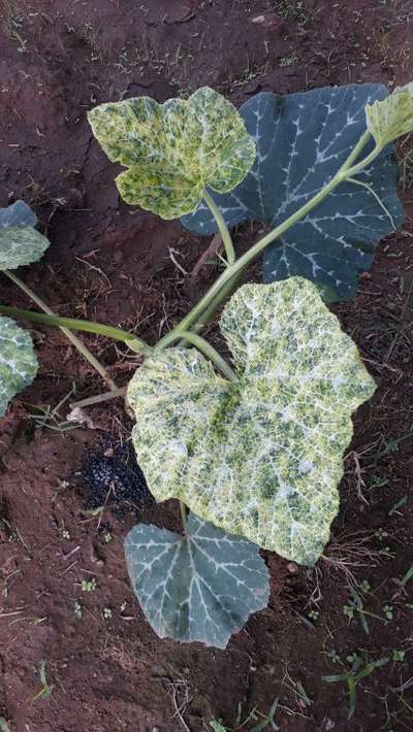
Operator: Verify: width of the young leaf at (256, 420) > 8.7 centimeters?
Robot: Yes
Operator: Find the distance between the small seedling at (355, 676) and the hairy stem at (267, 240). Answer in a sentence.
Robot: Between the small seedling at (355, 676) and the hairy stem at (267, 240), the distance is 38.6 centimeters.
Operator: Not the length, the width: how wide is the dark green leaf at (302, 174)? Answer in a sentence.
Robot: Side to side, the width of the dark green leaf at (302, 174) is about 18.6 centimeters.
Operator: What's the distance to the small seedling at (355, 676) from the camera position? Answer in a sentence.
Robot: From the lens, the small seedling at (355, 676) is about 75.3 centimeters away.
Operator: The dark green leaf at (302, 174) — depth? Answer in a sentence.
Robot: Along the camera's viewing axis, the dark green leaf at (302, 174) is 74.1 centimeters out.
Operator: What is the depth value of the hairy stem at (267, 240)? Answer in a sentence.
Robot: The range from the camera to the hairy stem at (267, 240) is 66.5 centimeters.
